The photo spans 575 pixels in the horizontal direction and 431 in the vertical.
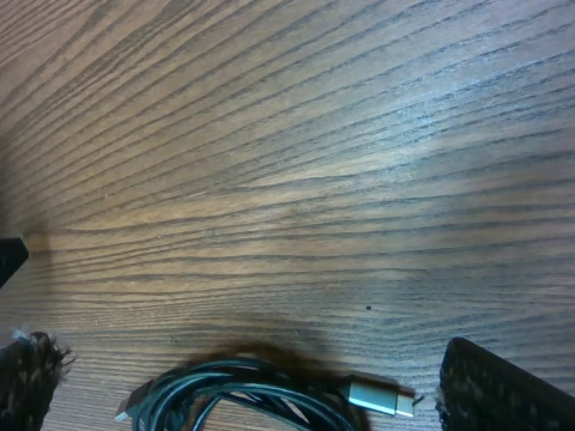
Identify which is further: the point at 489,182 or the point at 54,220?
the point at 54,220

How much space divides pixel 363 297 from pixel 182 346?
0.370ft

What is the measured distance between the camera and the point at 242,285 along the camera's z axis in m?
0.20

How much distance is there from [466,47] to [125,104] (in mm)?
172

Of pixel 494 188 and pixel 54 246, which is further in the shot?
pixel 54 246

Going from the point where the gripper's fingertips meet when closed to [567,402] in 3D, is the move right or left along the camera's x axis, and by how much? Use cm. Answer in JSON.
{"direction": "right", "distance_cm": 5.4}

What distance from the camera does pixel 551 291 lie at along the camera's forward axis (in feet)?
0.49

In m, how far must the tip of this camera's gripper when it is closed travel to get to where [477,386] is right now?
0.05

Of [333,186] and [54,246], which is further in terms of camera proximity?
[54,246]

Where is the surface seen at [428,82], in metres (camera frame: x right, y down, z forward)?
(0.055, -0.052, 0.156)

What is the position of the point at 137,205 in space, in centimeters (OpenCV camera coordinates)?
(-8.8, -0.6, 22.1)

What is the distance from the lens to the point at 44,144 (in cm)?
24.5

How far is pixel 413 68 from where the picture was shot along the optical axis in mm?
157

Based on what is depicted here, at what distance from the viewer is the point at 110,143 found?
22.3cm

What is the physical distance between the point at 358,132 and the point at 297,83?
0.04 m

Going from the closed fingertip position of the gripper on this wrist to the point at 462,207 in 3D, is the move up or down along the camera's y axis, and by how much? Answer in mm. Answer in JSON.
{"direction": "up", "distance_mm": 37}

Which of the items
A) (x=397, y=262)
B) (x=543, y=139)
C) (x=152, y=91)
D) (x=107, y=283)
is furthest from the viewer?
(x=107, y=283)

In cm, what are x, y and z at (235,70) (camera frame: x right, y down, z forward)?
(-2.6, -7.0, 18.6)

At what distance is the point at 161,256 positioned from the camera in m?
0.22

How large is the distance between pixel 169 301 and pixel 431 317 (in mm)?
140

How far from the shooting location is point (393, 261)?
0.17 metres

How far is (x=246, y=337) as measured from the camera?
20.5 centimetres

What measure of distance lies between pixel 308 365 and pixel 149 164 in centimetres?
13.7

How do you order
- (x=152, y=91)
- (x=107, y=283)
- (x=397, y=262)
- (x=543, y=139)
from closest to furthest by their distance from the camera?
1. (x=543, y=139)
2. (x=397, y=262)
3. (x=152, y=91)
4. (x=107, y=283)

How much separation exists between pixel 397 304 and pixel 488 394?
0.300 ft

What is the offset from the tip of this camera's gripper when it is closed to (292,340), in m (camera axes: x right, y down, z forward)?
(0.010, 0.028, 0.100)

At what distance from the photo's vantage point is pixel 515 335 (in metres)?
0.16
